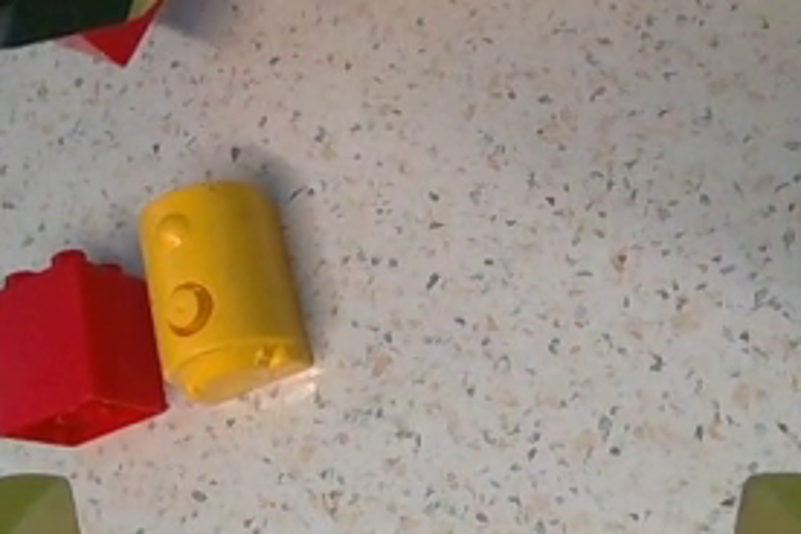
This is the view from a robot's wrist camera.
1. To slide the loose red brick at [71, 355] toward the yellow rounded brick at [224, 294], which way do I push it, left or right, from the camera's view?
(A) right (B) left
A
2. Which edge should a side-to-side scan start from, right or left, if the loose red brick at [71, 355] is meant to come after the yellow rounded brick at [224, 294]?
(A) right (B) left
A
